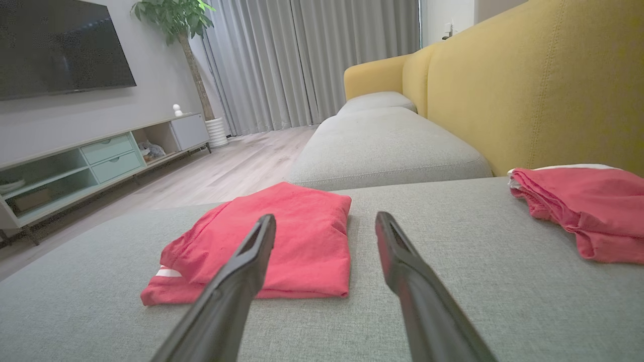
Q1. Give me the depth of pixel (359,120).
A1. 1102 mm

Q2. Is it pixel (219,119) or pixel (442,155) that's farther from the camera?
A2. pixel (219,119)

Q3. For my depth test, please say which of pixel (208,171) and pixel (522,165) is the farther object.
A3. pixel (208,171)

Q4. Depth estimate for pixel (465,223), please.
A4. 290 mm

Q5. In three-dimensional space, how far apart are pixel (359,120) and pixel (223,65)?
A5. 3313 mm

Q6. Give me the depth of pixel (223,65).
A6. 3525 mm

